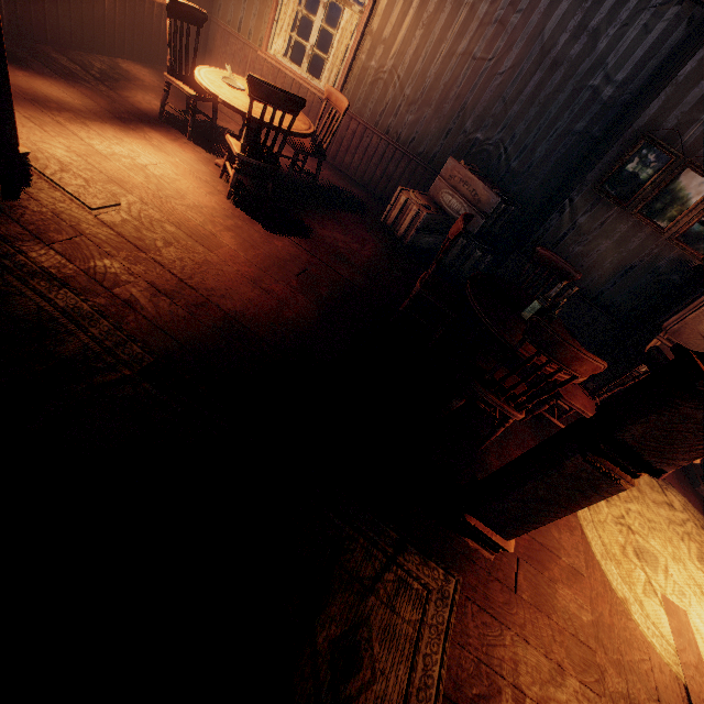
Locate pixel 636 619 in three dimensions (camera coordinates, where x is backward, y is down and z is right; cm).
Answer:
(-257, 196, 208)

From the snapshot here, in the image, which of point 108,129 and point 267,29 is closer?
point 108,129

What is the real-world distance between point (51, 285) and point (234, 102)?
8.98ft

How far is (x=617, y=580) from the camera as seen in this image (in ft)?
9.01

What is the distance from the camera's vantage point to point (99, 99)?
414 centimetres

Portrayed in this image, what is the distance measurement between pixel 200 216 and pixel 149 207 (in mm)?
450

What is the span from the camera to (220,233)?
346 centimetres

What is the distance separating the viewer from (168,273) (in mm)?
2789

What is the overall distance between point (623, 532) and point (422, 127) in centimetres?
595

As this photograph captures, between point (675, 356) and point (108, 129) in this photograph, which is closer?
point (675, 356)

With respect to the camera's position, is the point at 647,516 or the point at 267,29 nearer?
the point at 647,516

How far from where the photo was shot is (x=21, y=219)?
8.17 feet

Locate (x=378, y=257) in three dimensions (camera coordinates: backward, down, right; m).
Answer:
(-4.71, -1.26, 0.36)

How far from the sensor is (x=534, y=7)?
179 inches

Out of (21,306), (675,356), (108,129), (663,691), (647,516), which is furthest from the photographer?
(108,129)

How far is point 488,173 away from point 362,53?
2.72m

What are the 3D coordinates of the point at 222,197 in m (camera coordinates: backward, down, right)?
(-3.93, -1.73, -1.44)

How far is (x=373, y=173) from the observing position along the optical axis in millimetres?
6262

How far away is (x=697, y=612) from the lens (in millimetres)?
2916

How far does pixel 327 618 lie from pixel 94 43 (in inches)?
285

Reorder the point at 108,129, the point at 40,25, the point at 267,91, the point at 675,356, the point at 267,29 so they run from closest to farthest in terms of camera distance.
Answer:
the point at 675,356
the point at 267,91
the point at 108,129
the point at 40,25
the point at 267,29

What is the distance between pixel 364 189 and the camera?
6.32 m

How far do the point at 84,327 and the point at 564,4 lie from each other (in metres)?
6.44
